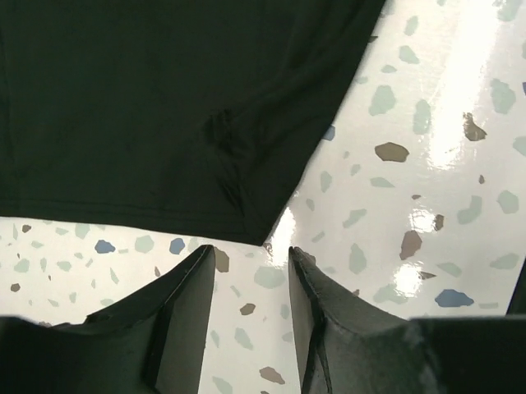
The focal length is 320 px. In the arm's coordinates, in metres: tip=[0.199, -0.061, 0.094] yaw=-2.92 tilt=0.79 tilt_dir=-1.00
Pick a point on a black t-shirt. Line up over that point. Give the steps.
Black t-shirt: at (165, 107)
Spot straight below the gripper: (294, 221)
Error right in the image: about -0.103 m
Error up in the image: about 0.084 m
Image right, in the arm's axes = (cos(yaw), sin(yaw)) = (cos(-2.92), sin(-2.92)) = (-0.976, -0.220)
Image up, in the arm's axes = (-sin(yaw), cos(yaw)) = (0.220, -0.976)
Move = error right * image right + error up * image up = -0.103 * (-0.976, -0.220) + 0.084 * (0.220, -0.976) = (0.119, -0.059) m
Goal = tip + move = (0.199, -0.061) + (0.119, -0.059) = (0.318, -0.120) m
Length of the move = sqrt(0.119^2 + (-0.059)^2) = 0.133 m
Lined up before the move (within 0.02 m)? 0.133 >= 0.02, so no
